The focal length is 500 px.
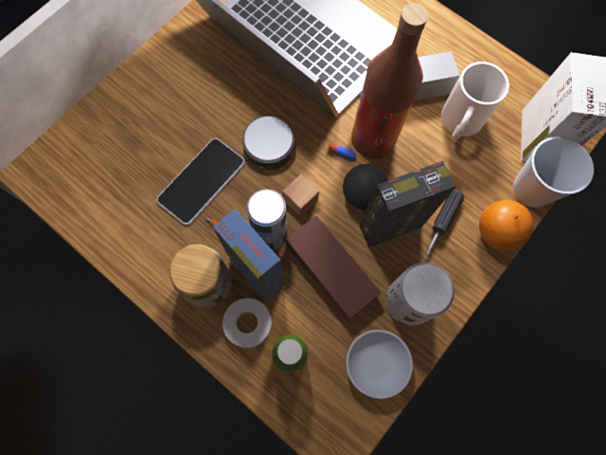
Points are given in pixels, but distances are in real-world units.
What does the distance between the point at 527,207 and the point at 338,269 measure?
1.107 ft

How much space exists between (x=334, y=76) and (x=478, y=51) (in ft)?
0.89

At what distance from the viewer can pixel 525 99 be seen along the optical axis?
34.52 inches

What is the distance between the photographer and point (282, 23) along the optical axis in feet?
2.94

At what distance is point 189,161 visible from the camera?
830 millimetres

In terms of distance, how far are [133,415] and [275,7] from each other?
1.10 metres

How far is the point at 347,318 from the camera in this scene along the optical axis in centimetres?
73.6

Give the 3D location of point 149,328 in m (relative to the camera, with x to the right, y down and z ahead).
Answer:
(-0.442, 0.289, 1.438)

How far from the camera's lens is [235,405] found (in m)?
1.38

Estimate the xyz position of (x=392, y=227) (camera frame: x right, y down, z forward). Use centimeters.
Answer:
(12.8, -0.1, 71.4)

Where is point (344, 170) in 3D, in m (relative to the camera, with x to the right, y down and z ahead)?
(0.068, -0.095, 0.831)

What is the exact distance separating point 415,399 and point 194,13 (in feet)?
3.66

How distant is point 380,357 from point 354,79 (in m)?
0.47

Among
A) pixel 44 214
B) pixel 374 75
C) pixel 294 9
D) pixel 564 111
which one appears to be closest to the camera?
pixel 374 75

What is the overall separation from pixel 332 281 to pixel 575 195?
3.906 feet

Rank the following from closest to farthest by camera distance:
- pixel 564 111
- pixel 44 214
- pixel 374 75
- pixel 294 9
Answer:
1. pixel 374 75
2. pixel 564 111
3. pixel 44 214
4. pixel 294 9

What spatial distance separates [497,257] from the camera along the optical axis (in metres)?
0.79

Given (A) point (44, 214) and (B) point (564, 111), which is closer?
(B) point (564, 111)

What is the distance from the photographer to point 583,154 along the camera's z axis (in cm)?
74.5

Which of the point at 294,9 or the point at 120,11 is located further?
the point at 294,9

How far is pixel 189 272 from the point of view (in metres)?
0.67

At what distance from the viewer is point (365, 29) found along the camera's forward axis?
0.90m
